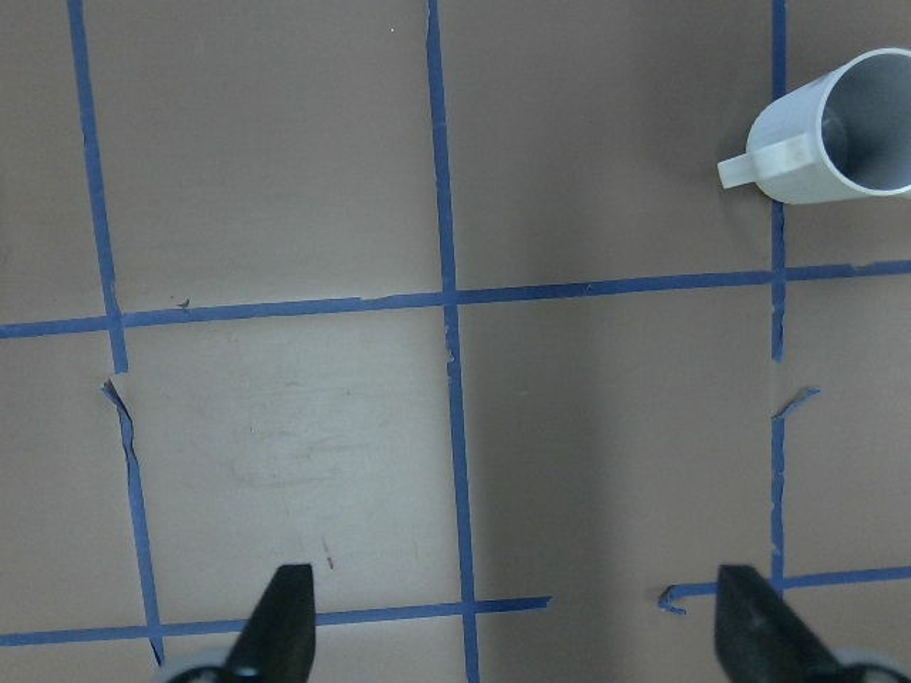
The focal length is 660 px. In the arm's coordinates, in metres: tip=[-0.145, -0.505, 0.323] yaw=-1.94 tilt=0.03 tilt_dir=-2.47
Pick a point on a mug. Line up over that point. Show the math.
Mug: pixel (841, 128)
Where the gripper would land: (466, 370)
Gap right in the image ≈ 0.262 m
Gap up in the image ≈ 0.167 m
Image right, in the arm's axes = (cos(yaw), sin(yaw)) = (cos(-1.94), sin(-1.94)) = (-0.361, -0.933)
Image up, in the arm's axes = (-sin(yaw), cos(yaw)) = (0.933, -0.361)
Move = gap right · image right + gap up · image up = 0.262 · (-0.361, -0.933) + 0.167 · (0.933, -0.361) = (0.061, -0.305) m
New position = tip + move = (-0.145, -0.505) + (0.061, -0.305) = (-0.084, -0.810) m
Distance to move = √(0.061² + (-0.305)²) = 0.311 m
Lined up before the move (within 0.02 m)? 0.311 ≥ 0.02, so no
